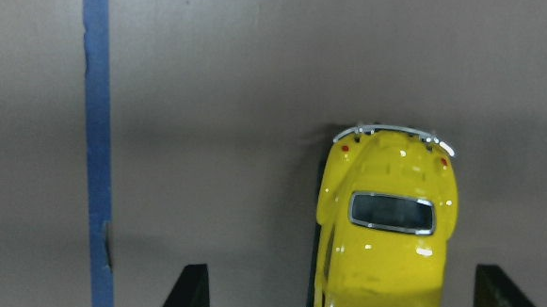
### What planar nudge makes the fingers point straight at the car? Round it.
right 1 cm, then up 4 cm

